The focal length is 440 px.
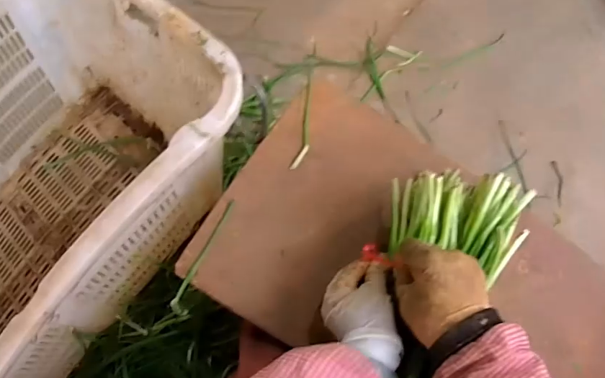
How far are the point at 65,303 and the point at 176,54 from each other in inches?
13.32

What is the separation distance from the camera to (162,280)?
70.3 centimetres

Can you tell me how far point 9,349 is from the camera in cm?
35.8

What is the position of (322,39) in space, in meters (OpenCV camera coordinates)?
(0.041, -0.344, 0.970)

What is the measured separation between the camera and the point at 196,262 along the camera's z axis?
468mm

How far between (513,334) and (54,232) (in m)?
0.774

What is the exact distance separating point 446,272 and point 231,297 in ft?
0.776

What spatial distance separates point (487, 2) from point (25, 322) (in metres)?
1.237

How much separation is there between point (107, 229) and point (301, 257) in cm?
20.9

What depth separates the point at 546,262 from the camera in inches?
19.18

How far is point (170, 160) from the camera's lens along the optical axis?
1.430ft

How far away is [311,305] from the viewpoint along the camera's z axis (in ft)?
1.497

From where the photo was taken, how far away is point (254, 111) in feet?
2.812

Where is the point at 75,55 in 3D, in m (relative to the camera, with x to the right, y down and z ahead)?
(-0.429, -0.269, 0.736)

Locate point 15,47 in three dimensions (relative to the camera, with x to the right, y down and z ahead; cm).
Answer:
(-49.4, -26.8, 62.0)

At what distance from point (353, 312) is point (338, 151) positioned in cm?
22.0

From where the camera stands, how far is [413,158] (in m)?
0.542

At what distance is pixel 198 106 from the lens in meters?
0.622
